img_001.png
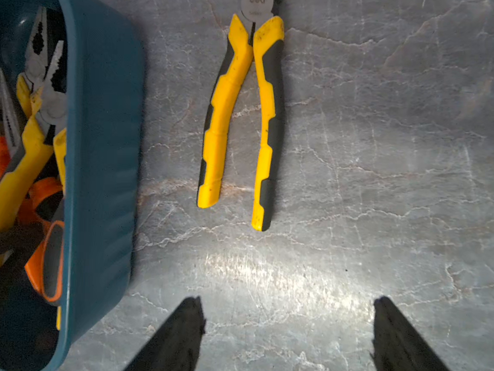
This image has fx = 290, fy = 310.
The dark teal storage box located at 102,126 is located 6.0 inches from the end effector's fingertips.
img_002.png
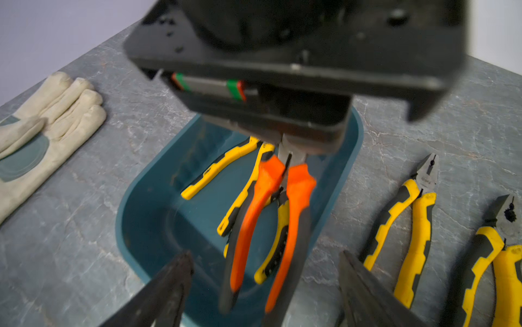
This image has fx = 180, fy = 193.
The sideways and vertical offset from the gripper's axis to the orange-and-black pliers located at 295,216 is 0.8 inches to the right and 0.3 inches up.
